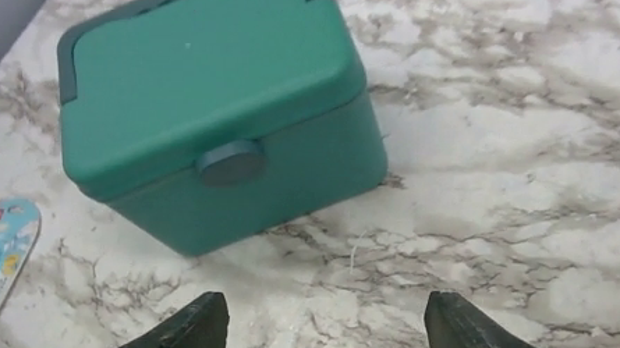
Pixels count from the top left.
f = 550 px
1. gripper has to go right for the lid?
no
